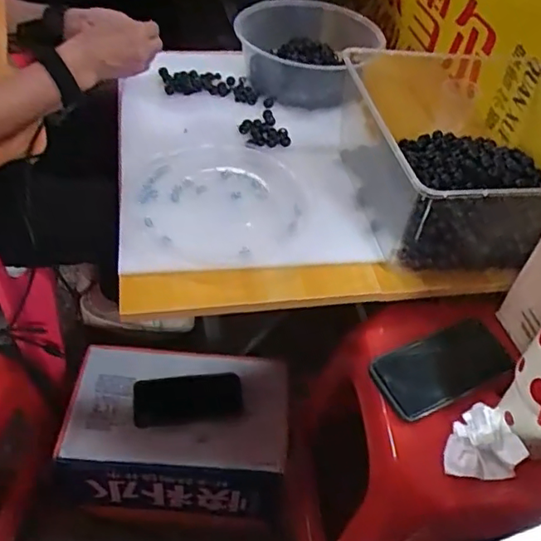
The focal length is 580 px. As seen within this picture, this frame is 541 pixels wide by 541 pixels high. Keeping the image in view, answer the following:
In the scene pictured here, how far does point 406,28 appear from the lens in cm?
122.1

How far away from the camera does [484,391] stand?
2.049 ft

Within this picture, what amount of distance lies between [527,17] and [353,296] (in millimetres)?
965

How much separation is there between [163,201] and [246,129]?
18.6cm

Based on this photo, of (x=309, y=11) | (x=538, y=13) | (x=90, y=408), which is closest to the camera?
(x=90, y=408)

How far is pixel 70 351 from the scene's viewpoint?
1114 mm

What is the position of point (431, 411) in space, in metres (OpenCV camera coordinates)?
(0.169, 0.148, 0.601)

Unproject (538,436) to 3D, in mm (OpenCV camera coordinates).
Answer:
(258, 160, 555)

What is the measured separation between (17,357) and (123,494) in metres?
0.261

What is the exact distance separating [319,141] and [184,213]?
0.813 feet

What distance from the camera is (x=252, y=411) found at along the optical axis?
2.888ft

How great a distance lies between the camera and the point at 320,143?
2.743 ft

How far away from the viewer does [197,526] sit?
919mm

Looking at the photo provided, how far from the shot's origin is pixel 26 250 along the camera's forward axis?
75.5 cm

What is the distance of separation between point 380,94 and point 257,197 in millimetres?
326

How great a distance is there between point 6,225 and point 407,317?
51.6 centimetres

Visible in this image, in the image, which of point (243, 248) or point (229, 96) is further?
point (229, 96)

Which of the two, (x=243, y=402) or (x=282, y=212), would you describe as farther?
(x=243, y=402)

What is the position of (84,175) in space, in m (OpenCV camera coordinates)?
(-0.252, -0.129, 0.778)

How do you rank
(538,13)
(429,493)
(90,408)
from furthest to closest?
(538,13) > (90,408) > (429,493)

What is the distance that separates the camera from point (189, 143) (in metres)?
0.788

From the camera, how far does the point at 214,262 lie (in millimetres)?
673

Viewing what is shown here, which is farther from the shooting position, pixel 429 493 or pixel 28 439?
pixel 28 439
